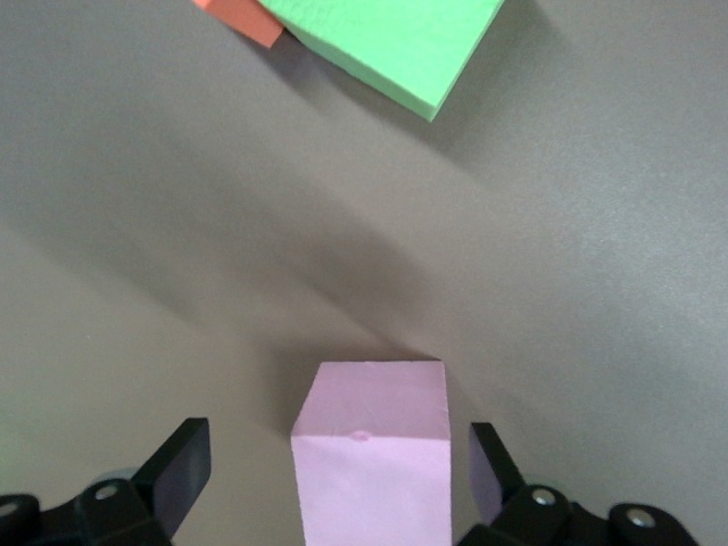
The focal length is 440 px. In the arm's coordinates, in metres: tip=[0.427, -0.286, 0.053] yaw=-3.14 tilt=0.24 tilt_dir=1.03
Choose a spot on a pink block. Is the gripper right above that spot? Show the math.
Pink block: at (370, 437)
Spot straight below the gripper: (339, 444)
Offset right in the image: about 0.012 m
Offset up in the image: about 0.004 m
Image right, in the arm's axes = (cos(yaw), sin(yaw)) = (cos(-3.14), sin(-3.14)) = (-1.000, -0.002)
Image up, in the arm's axes = (-sin(yaw), cos(yaw)) = (0.002, -1.000)
Move = offset right * image right + offset up * image up = 0.012 * (-1.000, -0.002) + 0.004 * (0.002, -1.000) = (-0.012, -0.004) m
Target = tip + move = (0.427, -0.286) + (-0.012, -0.004) = (0.415, -0.290) m
Length of the move = sqrt((-0.012)^2 + (-0.004)^2) = 0.013 m
Lined up (within 0.02 m)? 0.013 < 0.02, so yes
